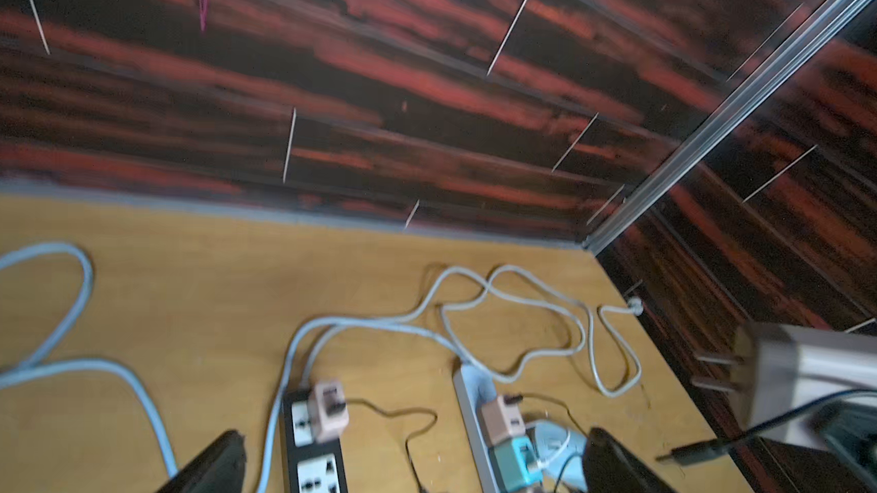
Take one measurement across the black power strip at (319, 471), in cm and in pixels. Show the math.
Real size ≈ 4.9 cm
Edges: (287, 475), (343, 469)
Size in the image = √((343 - 287)² + (475 - 469)²) = 56 px
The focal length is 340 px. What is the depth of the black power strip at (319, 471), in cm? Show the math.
Depth = focal length · real size / size in the image = 340 · 4.9 / 56 = 29.8 cm
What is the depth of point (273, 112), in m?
0.400
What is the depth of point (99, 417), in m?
0.297
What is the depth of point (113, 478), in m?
0.277
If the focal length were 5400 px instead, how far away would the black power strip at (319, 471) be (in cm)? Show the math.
Depth = focal length · real size / size in the image = 5400 · 4.9 / 56 = 472.5 cm
